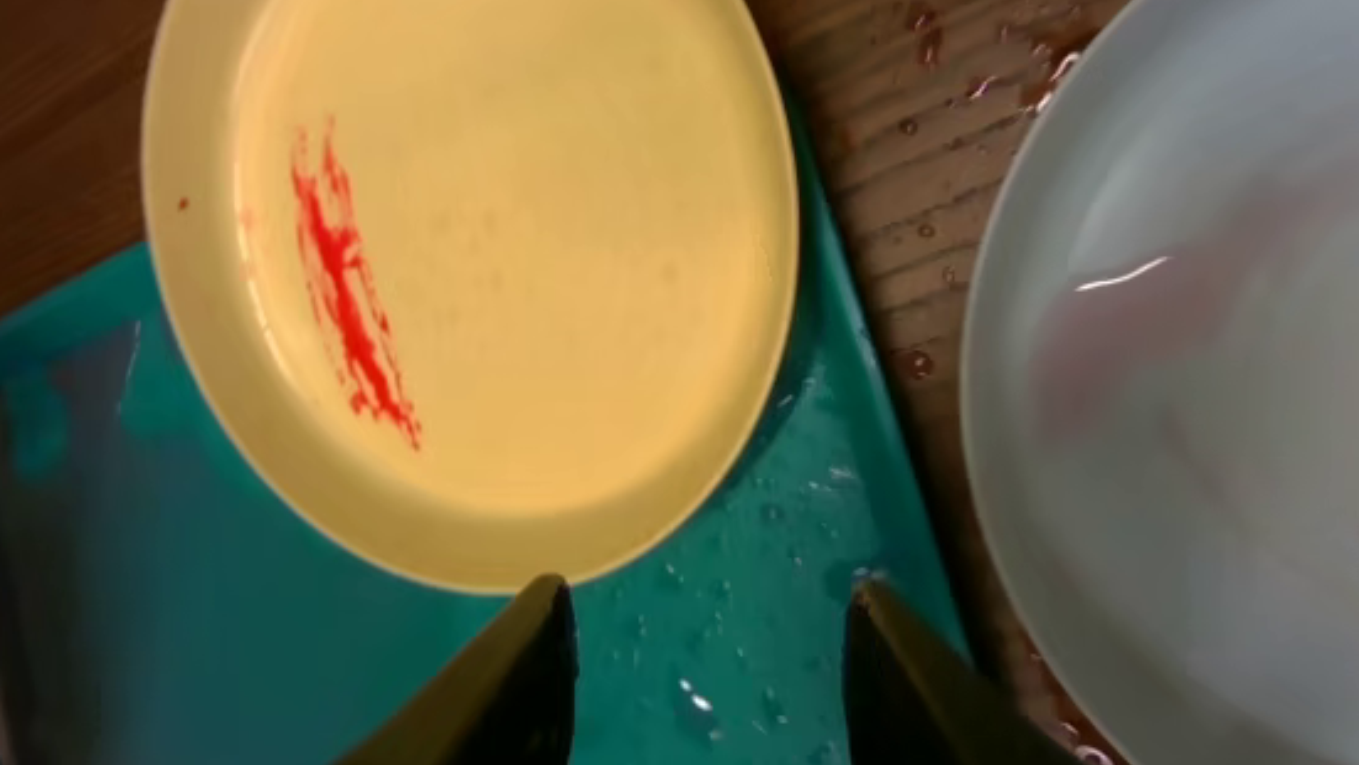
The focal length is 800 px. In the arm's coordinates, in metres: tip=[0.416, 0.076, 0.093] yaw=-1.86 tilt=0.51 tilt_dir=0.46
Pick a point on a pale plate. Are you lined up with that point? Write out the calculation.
Pale plate: pixel (1259, 381)
Where the gripper would land: (853, 457)
Offset right in the picture ~ 0.077 m
Offset up in the picture ~ 0.022 m
Picture right, in the arm's axes = (cos(yaw), sin(yaw)) = (cos(-1.86), sin(-1.86)) = (-0.285, -0.958)
Picture up, in the arm's axes = (-sin(yaw), cos(yaw)) = (0.958, -0.285)
Move = offset right * picture right + offset up * picture up = 0.077 * (-0.285, -0.958) + 0.022 * (0.958, -0.285) = (-0.001, -0.080) m
Goal = tip + move = (0.416, 0.076) + (-0.001, -0.080) = (0.415, -0.004) m
Distance to move = sqrt((-0.001)**2 + (-0.080)**2) = 0.080 m
Lined up (within 0.02 m)? 0.080 >= 0.02, so no
